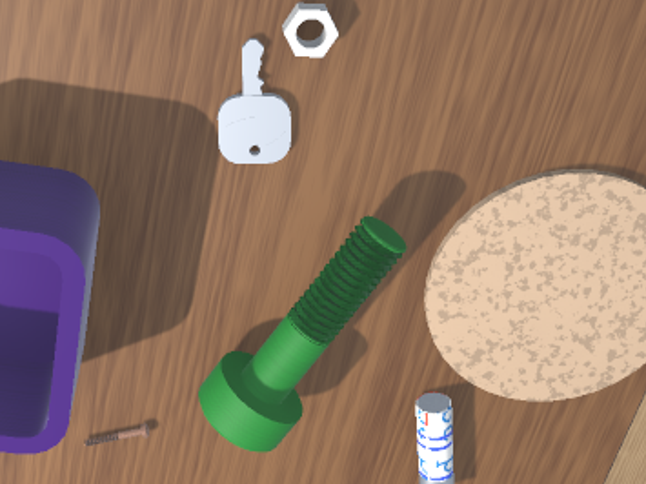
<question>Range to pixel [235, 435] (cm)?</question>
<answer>about 38.7 cm</answer>
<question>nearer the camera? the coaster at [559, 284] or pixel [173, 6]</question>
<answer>pixel [173, 6]</answer>
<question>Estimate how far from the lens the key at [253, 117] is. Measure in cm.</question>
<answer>about 36.3 cm</answer>
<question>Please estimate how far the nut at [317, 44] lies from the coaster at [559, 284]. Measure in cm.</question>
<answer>about 13.7 cm</answer>
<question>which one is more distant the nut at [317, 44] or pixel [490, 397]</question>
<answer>pixel [490, 397]</answer>
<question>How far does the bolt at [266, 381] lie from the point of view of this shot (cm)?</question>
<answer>about 38.8 cm</answer>
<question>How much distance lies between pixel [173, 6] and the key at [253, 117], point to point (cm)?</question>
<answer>about 4.8 cm</answer>
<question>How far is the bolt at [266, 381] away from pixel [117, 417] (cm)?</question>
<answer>about 7.7 cm</answer>
